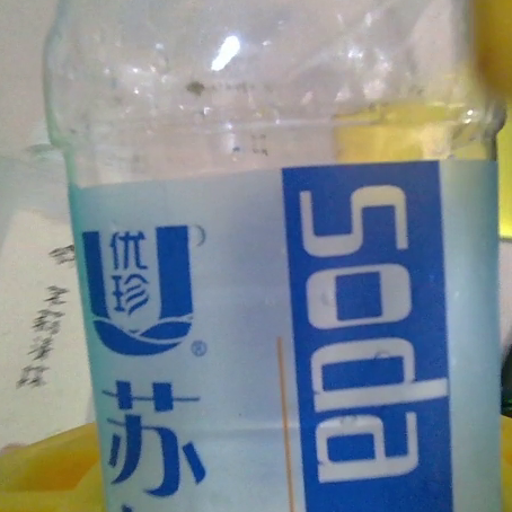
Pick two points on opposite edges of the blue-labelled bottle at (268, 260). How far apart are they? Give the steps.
True size ≈ 5.6 cm
Edges: (78, 261), (496, 259)
Size in the image = sqrt((496 - 78)^2 + (261 - 259)^2) = 418 px
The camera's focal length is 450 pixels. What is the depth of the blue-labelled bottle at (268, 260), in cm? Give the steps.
Depth = focal length * true size / size in the image = 450 * 5.6 / 418 = 6.0 cm
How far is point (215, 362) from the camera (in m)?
0.054
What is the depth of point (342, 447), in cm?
5.4
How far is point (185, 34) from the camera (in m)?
0.061
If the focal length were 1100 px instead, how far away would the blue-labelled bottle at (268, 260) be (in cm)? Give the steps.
Depth = focal length * true size / size in the image = 1100 * 5.6 / 418 = 14.7 cm
